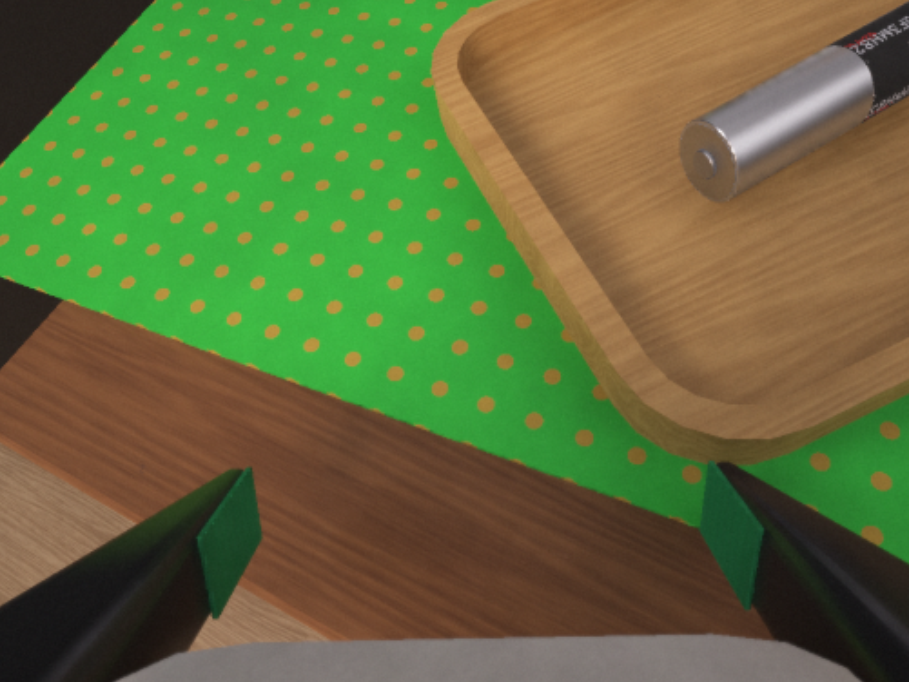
1. If the jaws kept going straight ahead, would they pass within 49 mm of the battery? True or false?
False
2. how far forward along the gripper's axis is the tray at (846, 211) relative to the finger tips
That'd be 50 mm.
3. point (639, 158) relative to the jaws, all three axes please
Shift 43 mm to the right, 62 mm up and 70 mm forward.
4. Sideways adjustment for the tray?
90 mm to the right or so.
5. quick one: wrist camera frame, up or down for the fingers to point at the tray
Up, as the camera sees it.
6. How far in front of the end effector tip, along its axis, is the battery?
The battery is 50 mm ahead.
